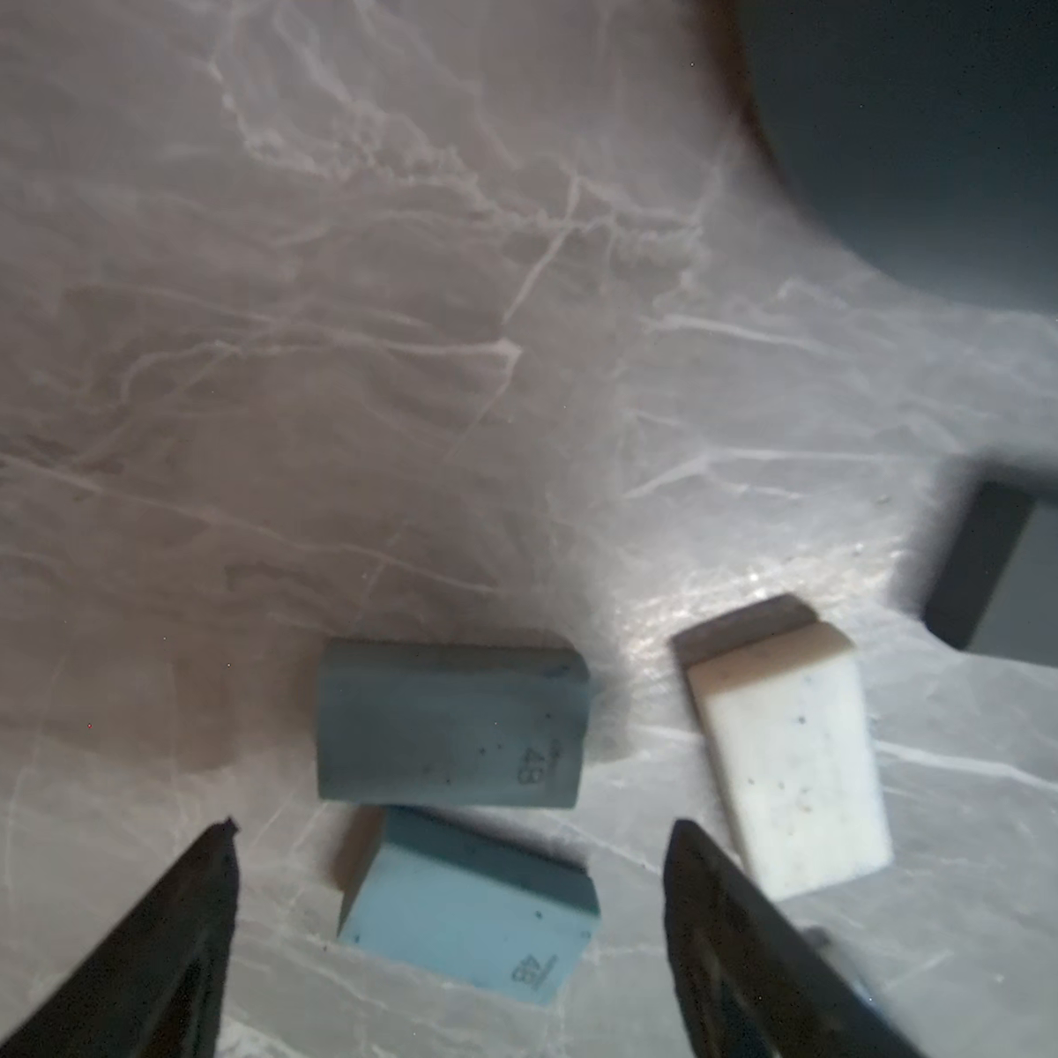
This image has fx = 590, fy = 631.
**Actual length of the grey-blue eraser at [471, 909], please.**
approx. 4.4 cm

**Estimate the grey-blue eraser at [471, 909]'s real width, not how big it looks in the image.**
approx. 2.6 cm

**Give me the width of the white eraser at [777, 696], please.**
approx. 2.4 cm

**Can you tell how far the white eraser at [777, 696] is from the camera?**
approx. 9.4 cm

